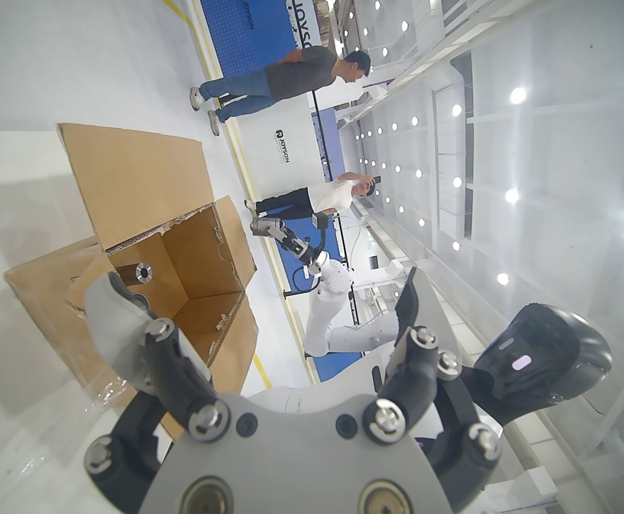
Query: How far away does the spot at pixel [174, 36] sit from the point where this was shot?
Result: Around 1.92 metres.
Query: How far into the scene is the spot at pixel [151, 198], counting from the camera?
Result: Around 0.30 metres.
Query: Straight-line distance, the box at [195, 262] to the spot at pixel [261, 281]?
Result: Around 2.52 metres.
Query: Give me the direct distance from the spot at pixel [151, 198] to the spot at pixel [247, 43].
Result: Around 3.12 metres.
Query: Please estimate how far the spot at pixel [303, 364] lies from the spot at pixel [174, 36].
Result: Around 4.56 metres.
Query: Of the spot at pixel [261, 281] and the spot at pixel [503, 339], which has the smaller depth?
Result: The spot at pixel [503, 339].
Query: How far does the spot at pixel [503, 339] sit from the spot at pixel [173, 44]?
Result: Around 2.93 metres.
Query: Is the spot at pixel [173, 44] nearer than 2.9 metres to the camera or not? Yes or no?
Result: Yes.
